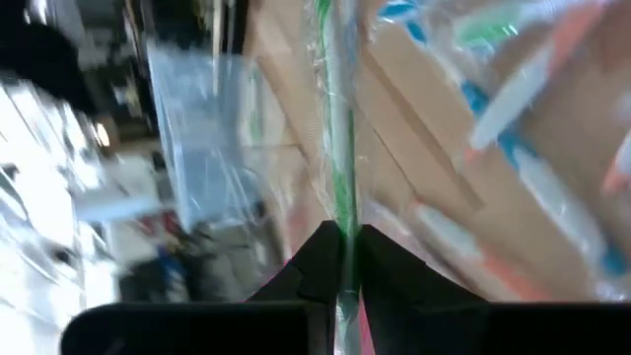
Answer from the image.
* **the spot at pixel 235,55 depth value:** 0.536m.
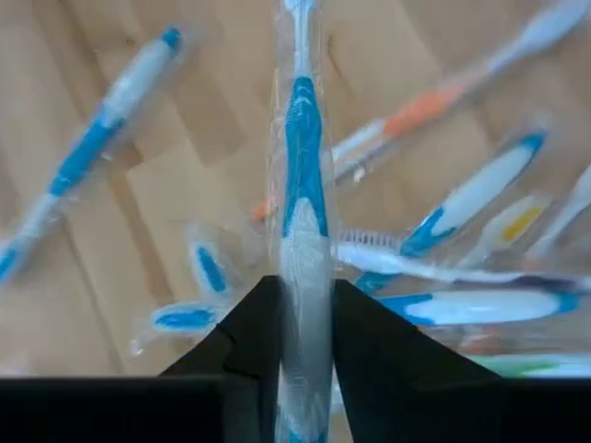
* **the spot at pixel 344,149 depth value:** 0.205m.
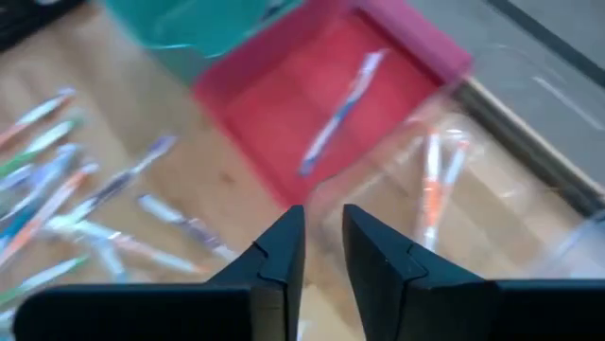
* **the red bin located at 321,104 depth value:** 0.388m.
